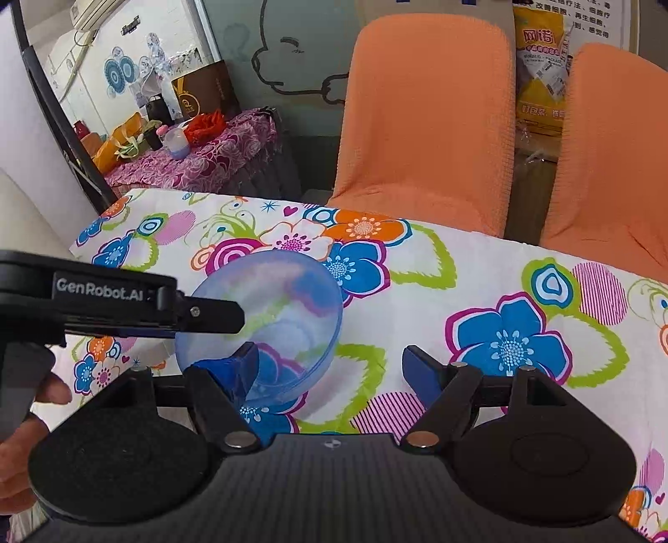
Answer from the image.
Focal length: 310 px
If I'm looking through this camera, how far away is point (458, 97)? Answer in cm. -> Depth: 47.3 centimetres.
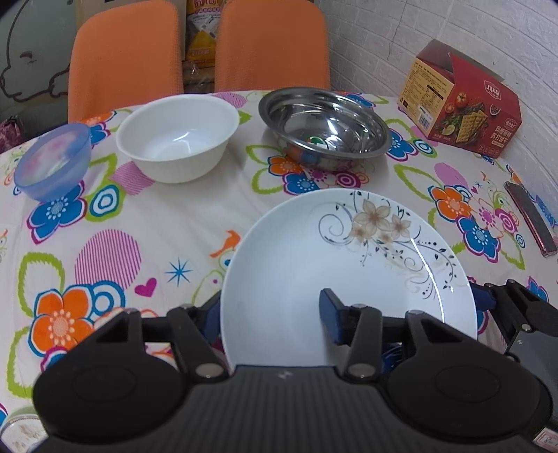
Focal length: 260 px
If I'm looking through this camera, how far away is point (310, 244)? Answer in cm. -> Depth: 17.2 centimetres.
